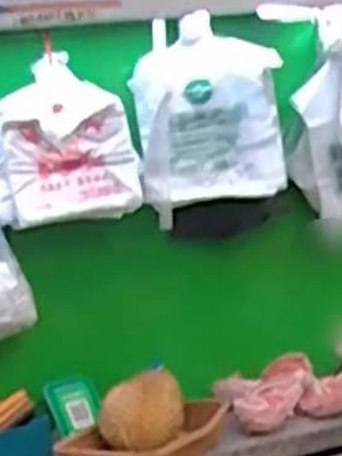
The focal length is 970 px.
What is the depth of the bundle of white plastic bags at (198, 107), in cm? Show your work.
Edge pixels: (163, 20), (164, 231)
True size ≈ 34.5 cm
Size in the image = sqrt((164 - 163)^2 + (231 - 20)^2) = 211 px
Distance from the camera = focal length * true size / size in the image = 970 * 34.5 / 211 = 158.6 cm
